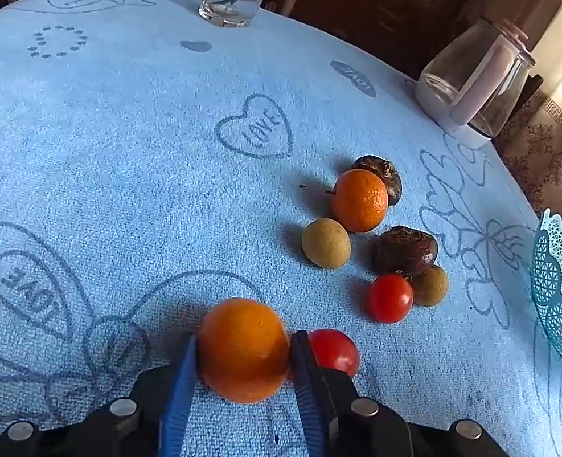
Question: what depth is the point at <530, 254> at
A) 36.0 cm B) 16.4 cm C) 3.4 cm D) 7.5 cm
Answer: A) 36.0 cm

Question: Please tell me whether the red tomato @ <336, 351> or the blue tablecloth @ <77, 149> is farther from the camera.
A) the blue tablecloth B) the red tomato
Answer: A) the blue tablecloth

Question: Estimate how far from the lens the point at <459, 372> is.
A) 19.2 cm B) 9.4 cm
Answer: A) 19.2 cm

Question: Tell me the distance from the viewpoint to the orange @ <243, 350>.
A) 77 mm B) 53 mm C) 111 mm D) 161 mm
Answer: C) 111 mm

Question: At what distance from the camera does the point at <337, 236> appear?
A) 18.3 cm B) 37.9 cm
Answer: A) 18.3 cm

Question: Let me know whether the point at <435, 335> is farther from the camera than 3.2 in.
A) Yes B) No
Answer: A) Yes

